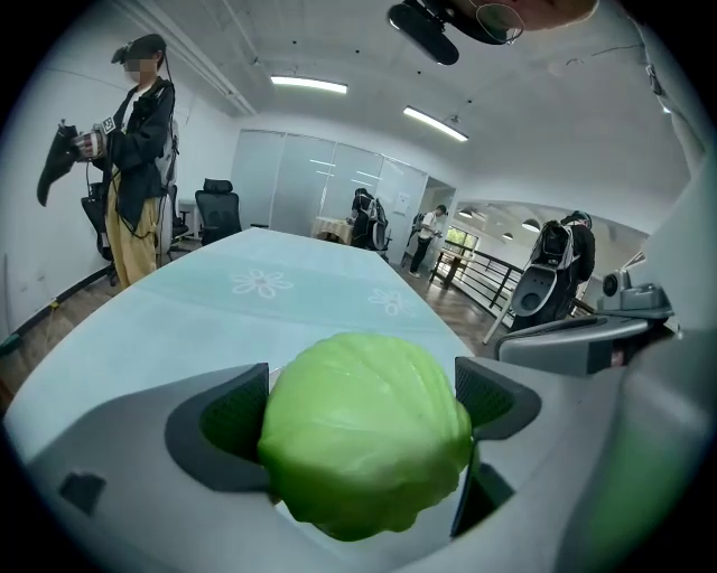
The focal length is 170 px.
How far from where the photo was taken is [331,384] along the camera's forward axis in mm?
76

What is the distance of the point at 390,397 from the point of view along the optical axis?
73 mm

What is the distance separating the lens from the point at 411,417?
0.218 feet

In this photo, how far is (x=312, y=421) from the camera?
0.063 m

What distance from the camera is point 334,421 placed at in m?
0.063

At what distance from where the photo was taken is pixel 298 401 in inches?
2.77

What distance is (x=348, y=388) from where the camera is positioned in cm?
7.5

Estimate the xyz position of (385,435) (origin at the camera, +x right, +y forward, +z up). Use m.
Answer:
(0.014, 0.061, -0.063)

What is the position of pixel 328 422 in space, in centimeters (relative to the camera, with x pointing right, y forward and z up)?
(-1.1, 6.3, -5.6)

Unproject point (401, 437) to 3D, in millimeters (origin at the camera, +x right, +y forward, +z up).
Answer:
(21, 61, -64)

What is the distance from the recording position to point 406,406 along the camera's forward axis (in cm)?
6.9

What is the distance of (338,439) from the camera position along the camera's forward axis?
0.189 ft
